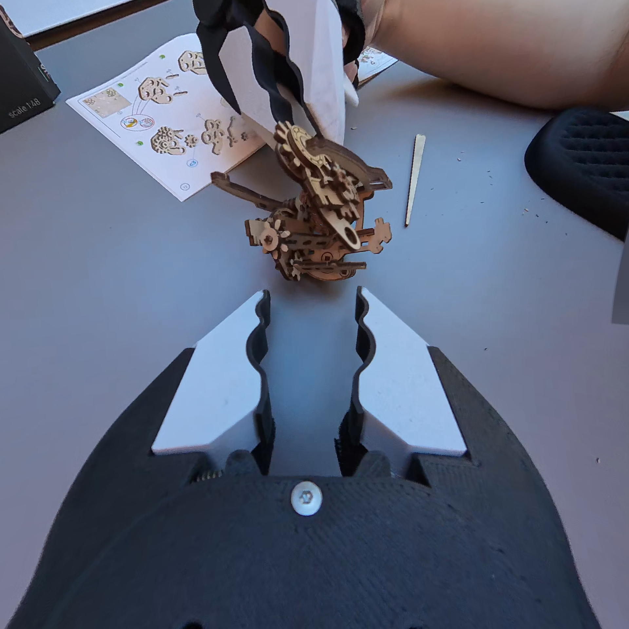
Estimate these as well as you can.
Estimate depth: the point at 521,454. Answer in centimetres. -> 6
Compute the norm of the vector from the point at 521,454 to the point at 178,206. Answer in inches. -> 9
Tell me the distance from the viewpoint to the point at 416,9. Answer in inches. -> 8
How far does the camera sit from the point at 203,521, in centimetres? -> 5
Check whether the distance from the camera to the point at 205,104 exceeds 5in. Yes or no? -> Yes
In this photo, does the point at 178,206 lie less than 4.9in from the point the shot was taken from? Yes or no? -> No
